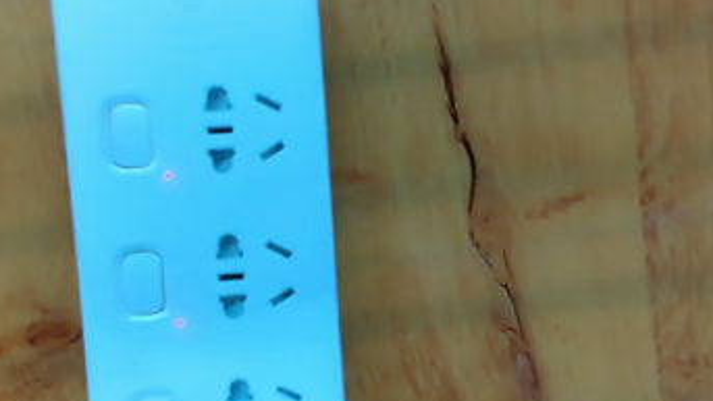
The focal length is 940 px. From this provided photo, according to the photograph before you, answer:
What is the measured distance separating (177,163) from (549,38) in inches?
4.88

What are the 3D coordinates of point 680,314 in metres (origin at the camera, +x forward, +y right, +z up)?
(0.307, 0.107, -0.038)

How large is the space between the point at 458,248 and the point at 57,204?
0.128 m

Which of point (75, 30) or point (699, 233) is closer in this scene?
point (75, 30)

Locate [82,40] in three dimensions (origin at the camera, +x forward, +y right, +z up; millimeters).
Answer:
(268, -77, 45)

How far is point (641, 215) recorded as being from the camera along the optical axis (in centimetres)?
30.6

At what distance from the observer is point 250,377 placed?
0.271 meters

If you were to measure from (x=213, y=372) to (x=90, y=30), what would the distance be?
4.05 inches

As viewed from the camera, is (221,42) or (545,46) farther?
(545,46)

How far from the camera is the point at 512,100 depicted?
303 mm

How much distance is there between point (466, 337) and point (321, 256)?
2.46 inches

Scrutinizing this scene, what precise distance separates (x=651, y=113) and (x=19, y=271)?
207 mm

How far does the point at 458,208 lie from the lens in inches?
11.92

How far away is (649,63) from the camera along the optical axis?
305 millimetres

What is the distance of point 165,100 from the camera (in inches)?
10.60

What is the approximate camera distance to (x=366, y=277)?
302 mm

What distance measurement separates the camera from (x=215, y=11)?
26.9 cm

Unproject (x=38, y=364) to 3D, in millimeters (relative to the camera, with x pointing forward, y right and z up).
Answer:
(296, -101, -52)

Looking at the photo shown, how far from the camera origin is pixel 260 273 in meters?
0.271

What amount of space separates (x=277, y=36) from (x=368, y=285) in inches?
3.32
